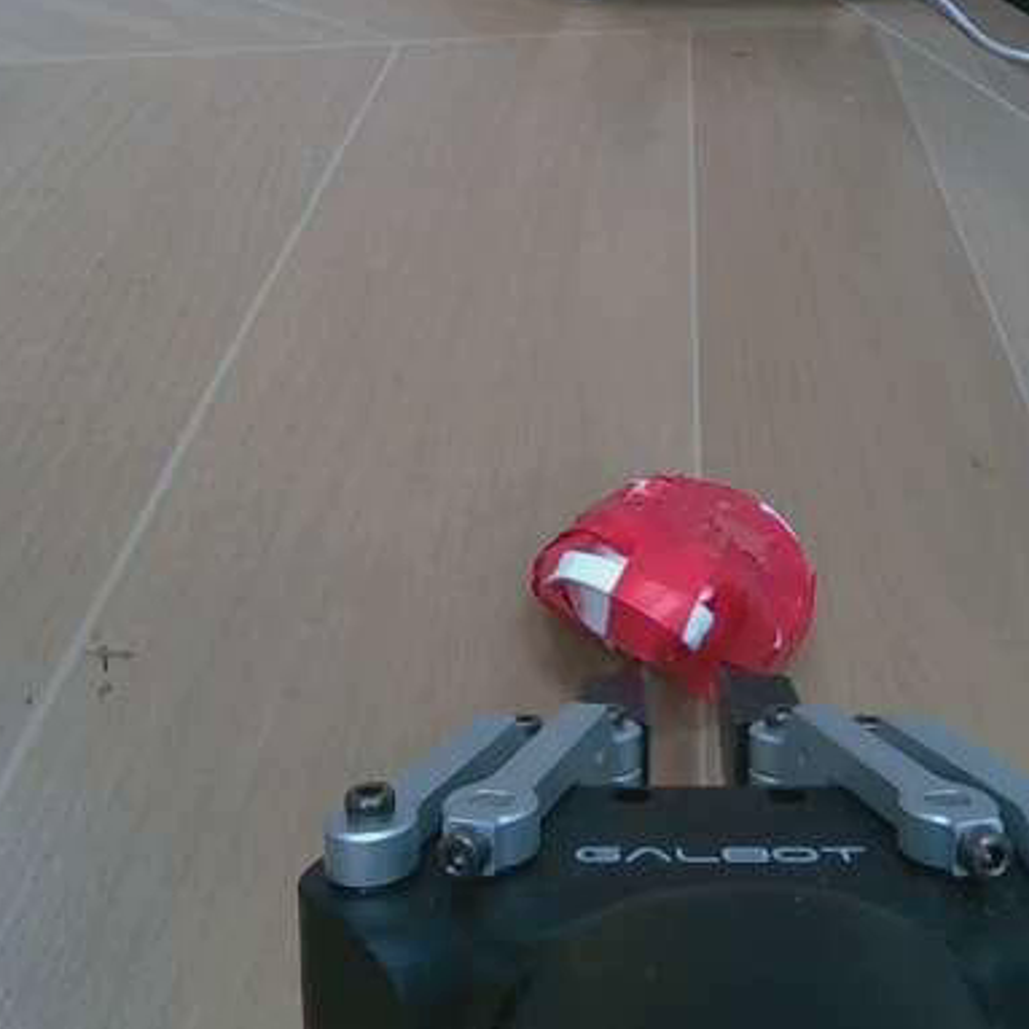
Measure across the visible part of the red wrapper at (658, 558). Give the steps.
Physical span ≈ 6.1 cm
Endpoints: (581, 514), (801, 639)
Apparent span = √((801 - 581)² + (639 - 514)²) = 253 px
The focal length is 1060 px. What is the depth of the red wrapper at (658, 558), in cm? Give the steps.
Distance from the camera = focal length × physical span / apparent span = 1060 × 6.1 / 253 = 25.6 cm
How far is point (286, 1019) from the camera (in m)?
0.182
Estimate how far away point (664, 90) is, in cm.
53.8
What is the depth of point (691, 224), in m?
0.441
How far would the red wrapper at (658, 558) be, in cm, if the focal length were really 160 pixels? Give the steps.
Distance from the camera = focal length × physical span / apparent span = 160 × 6.1 / 253 = 3.9 cm
